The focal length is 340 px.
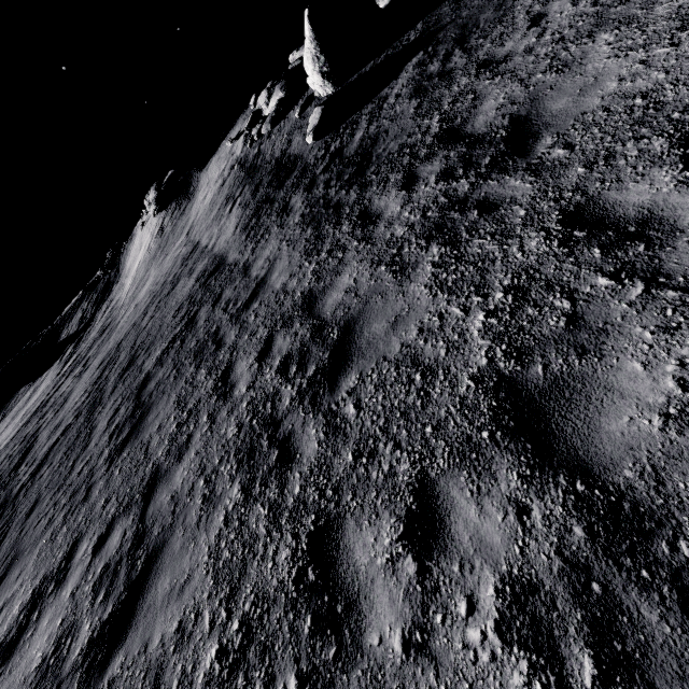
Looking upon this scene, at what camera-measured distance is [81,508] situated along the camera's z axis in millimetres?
7012

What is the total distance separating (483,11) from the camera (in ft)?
28.2

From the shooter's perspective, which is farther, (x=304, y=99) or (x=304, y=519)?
(x=304, y=99)

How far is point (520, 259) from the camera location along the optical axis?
3.70 m

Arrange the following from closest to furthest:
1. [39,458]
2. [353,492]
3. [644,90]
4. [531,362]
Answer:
[531,362] → [353,492] → [644,90] → [39,458]

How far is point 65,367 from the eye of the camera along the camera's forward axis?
23.0 metres

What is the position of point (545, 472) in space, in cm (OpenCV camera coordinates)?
(142, 90, 243)

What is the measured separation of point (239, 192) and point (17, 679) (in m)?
14.5

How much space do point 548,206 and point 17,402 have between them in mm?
41501

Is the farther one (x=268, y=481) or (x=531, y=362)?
(x=268, y=481)

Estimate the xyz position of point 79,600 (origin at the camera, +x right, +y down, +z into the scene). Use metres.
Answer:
(-3.94, 3.79, 5.11)

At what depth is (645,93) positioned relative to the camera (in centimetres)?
398

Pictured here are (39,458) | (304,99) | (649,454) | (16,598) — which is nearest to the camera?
(649,454)

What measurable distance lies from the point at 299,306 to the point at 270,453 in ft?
9.30

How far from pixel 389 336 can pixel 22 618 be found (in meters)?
7.87

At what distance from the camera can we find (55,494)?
837 cm

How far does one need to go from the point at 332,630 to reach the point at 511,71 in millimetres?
8626

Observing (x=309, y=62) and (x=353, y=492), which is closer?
(x=353, y=492)

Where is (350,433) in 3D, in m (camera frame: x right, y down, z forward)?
(0.06, 0.97, 3.76)

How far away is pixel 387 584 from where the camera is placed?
264cm

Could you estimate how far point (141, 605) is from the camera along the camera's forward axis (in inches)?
165

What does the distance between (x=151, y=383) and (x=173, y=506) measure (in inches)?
185

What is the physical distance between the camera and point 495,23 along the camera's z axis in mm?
7941
